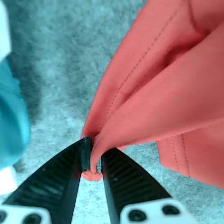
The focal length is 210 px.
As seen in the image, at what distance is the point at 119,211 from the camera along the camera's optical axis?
0.079 meters

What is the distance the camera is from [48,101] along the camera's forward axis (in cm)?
12.2

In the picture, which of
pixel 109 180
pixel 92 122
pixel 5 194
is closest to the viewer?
pixel 109 180

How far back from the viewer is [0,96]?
3.61 inches

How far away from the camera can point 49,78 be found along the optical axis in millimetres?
114

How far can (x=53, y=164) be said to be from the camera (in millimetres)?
101

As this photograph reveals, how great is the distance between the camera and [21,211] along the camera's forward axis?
73 millimetres

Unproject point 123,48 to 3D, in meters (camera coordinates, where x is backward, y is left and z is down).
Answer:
(-0.104, -0.005, -0.031)

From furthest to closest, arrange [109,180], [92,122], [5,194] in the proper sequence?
1. [5,194]
2. [92,122]
3. [109,180]

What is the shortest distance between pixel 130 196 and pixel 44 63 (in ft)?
0.252

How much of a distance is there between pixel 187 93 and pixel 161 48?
26mm

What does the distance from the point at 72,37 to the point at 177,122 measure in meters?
0.070

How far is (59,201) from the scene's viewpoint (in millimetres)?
81

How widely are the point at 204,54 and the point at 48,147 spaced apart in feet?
0.347

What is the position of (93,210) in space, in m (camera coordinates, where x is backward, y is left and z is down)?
(-0.180, 0.016, 0.083)

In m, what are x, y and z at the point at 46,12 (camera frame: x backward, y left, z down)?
(-0.097, 0.030, -0.047)

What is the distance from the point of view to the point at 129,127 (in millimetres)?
116

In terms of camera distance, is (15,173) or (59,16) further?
(15,173)

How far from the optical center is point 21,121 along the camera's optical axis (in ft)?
0.337

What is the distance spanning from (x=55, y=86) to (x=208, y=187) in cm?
14.3

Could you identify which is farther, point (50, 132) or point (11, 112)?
point (50, 132)

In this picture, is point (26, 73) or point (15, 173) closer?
point (26, 73)

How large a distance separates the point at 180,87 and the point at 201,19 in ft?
0.105
